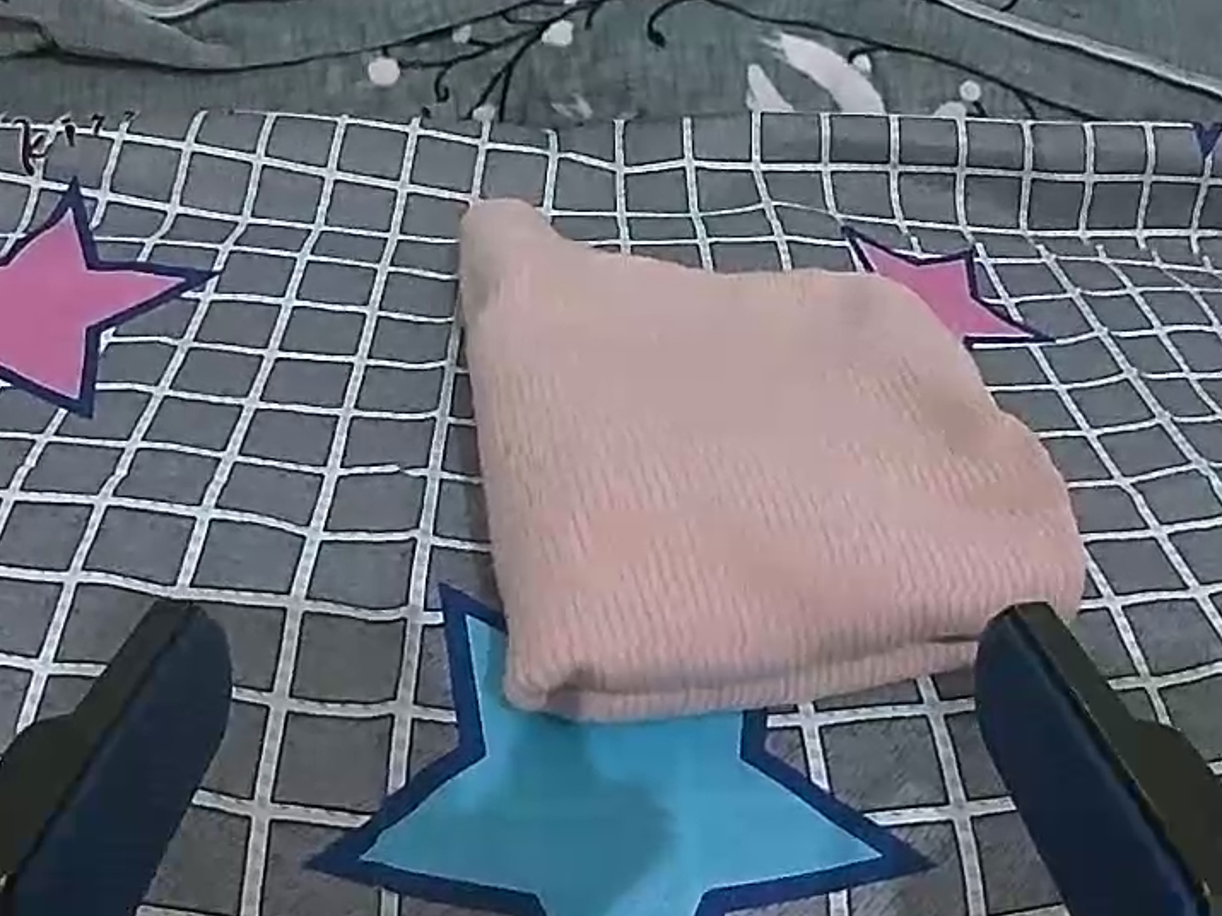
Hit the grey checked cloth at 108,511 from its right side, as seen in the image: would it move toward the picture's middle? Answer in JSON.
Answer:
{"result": "no"}
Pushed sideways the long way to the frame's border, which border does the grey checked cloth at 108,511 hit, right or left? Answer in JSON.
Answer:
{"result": "right"}
